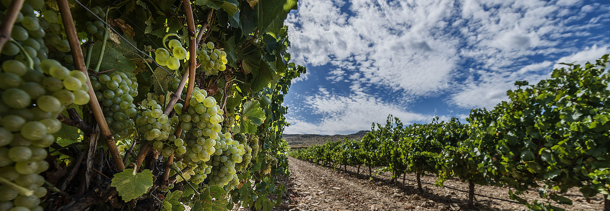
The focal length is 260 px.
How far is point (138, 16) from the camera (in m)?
0.769
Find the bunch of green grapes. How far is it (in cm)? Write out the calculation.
Position in the image: (116, 101)
Opposite edges: (110, 74), (125, 137)
Apparent size = √((125 - 110)² + (137 - 74)²) = 65 px
Real size ≈ 13.6 cm
Depth = focal length · real size / apparent size = 260 · 13.6 / 65 = 54.4 cm
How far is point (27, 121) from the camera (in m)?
0.352
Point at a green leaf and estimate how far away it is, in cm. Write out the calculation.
Position in the image: (132, 183)
Opposite edges: (110, 185), (152, 179)
Apparent size = √((152 - 110)² + (185 - 179)²) = 42 px
Real size ≈ 8.5 cm
Depth = focal length · real size / apparent size = 260 · 8.5 / 42 = 52.6 cm
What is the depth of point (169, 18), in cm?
83.0
